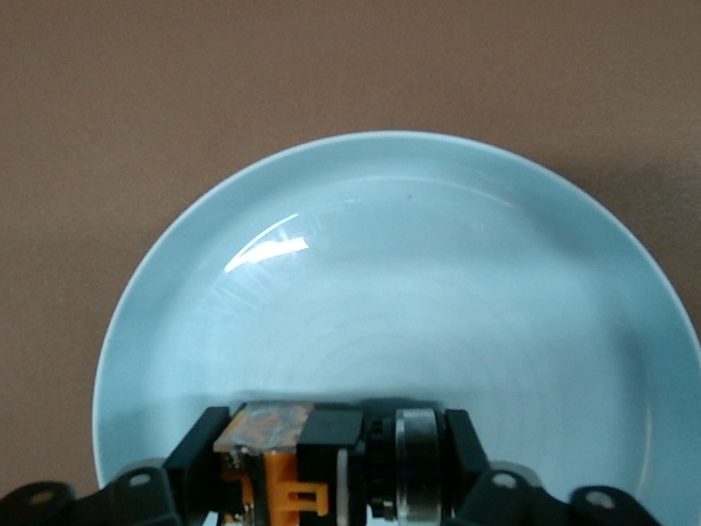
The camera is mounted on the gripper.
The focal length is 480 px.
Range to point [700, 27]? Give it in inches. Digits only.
5.6
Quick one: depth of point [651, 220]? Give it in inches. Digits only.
5.8
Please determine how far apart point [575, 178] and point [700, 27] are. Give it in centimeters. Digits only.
5.7
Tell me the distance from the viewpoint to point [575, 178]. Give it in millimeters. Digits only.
149
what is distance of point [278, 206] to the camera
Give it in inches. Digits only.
5.9
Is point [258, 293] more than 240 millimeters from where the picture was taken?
No
